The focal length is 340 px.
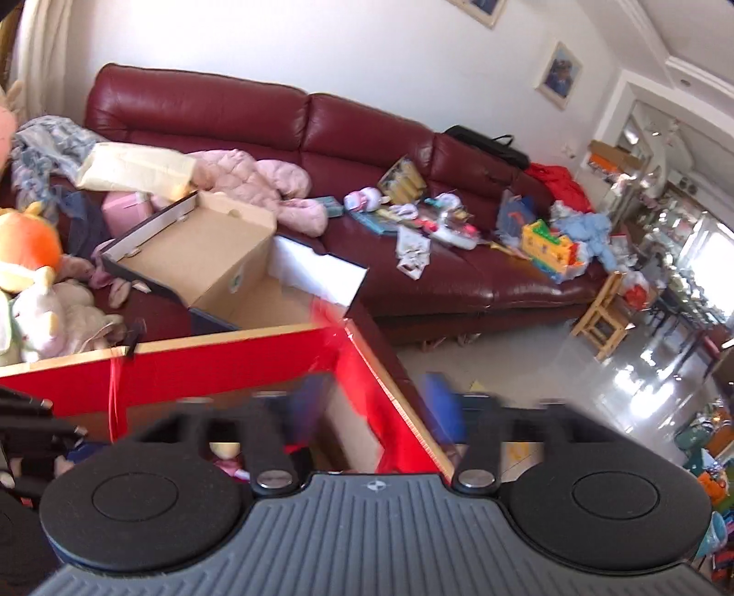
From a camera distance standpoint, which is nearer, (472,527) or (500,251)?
(472,527)

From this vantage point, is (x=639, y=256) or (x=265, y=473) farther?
(x=639, y=256)

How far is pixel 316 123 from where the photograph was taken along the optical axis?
1297 millimetres

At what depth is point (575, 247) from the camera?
1730 mm

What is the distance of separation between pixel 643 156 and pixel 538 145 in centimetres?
228.3

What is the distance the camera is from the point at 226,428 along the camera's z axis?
3.05 inches

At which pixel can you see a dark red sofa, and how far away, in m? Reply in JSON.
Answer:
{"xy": [367, 129], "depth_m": 1.413}

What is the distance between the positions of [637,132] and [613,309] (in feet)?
7.431

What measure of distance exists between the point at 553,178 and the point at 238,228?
7.875 ft

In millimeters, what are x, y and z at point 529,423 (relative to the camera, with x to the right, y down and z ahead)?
(38, 31, 76)

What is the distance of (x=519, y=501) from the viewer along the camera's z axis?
0.157ft

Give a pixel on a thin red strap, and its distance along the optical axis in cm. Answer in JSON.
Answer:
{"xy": [112, 394], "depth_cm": 23.9}

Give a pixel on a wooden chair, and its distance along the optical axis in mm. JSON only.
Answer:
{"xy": [601, 312], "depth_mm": 2149}

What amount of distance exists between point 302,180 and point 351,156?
0.306 meters

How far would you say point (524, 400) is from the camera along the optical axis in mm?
1526

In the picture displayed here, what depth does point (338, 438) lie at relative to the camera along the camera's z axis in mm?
425

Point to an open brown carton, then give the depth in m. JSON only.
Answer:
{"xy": [219, 262], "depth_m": 0.576}

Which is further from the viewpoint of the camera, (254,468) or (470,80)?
(470,80)

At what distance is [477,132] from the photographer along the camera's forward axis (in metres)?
1.843

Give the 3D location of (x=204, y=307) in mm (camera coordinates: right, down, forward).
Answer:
(-284, 16, 515)

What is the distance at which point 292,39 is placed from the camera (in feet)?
3.724
